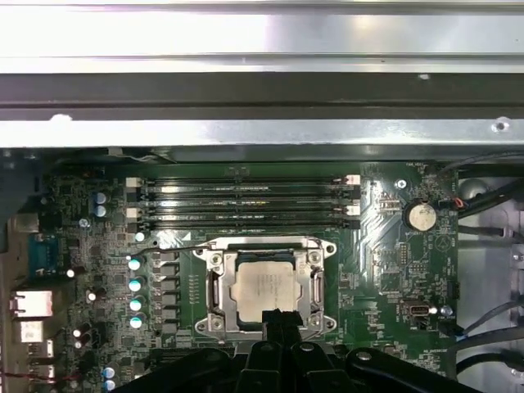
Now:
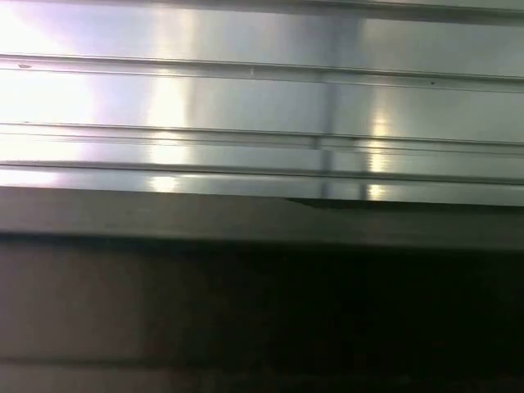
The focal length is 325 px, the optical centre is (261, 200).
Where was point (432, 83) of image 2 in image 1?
[381, 61]
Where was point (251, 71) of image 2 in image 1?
[243, 59]
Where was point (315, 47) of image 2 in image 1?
[290, 38]
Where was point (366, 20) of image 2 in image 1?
[328, 16]
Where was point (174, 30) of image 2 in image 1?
[184, 32]
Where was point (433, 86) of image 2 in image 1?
[382, 63]
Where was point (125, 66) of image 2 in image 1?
[148, 61]
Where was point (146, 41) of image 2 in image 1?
[163, 41]
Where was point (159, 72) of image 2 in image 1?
[173, 64]
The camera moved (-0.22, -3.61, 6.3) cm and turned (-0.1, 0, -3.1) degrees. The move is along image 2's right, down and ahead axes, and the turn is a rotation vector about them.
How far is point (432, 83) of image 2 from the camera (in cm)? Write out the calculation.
In image 1: (381, 61)
Lens distortion: small
Without the rotation = (381, 61) rotated by (0.1, 0, 3.1) degrees = (388, 67)
Shift in x = 388 − 432 = -44 px
Pixels from centre = 388 − 261 = 127 px
Depth = (focal length × move right − pixels from centre × move ahead) ÷ shift = (325 × (-0.22) − 127 × 6.3) ÷ (-44) = (-71.5 − 800.1) ÷ (-44) = -871.6 ÷ (-44) = 19.8 cm
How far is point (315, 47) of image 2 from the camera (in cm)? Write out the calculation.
In image 1: (290, 38)
Lens distortion: small
Without the rotation = (290, 38) rotated by (0.1, 0, 3.1) degrees = (299, 39)
Shift in x = 299 − 315 = -16 px
Pixels from centre = 299 − 261 = 38 px
Depth = (focal length × move right − pixels from centre × move ahead) ÷ shift = (325 × (-0.22) − 38 × 6.3) ÷ (-16) = (-71.5 − 239.4) ÷ (-16) = -310.9 ÷ (-16) = 19.4 cm
